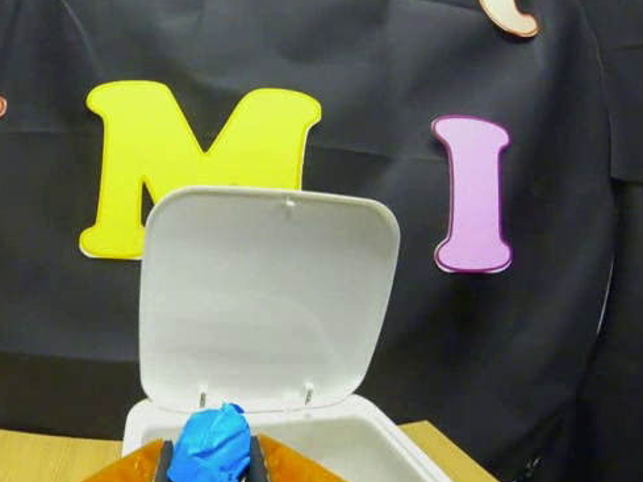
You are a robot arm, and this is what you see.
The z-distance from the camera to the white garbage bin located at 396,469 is 9.7 inches.
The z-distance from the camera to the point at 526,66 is 27.2 inches.
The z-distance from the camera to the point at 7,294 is 18.1 inches.
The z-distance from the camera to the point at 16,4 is 17.6 inches.
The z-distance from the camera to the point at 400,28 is 26.8 inches.
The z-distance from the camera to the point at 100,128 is 20.6 inches.
